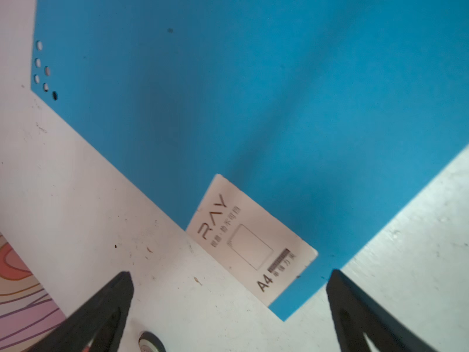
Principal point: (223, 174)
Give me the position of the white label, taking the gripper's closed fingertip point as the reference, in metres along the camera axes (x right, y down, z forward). 0.040, 0.003, 0.055
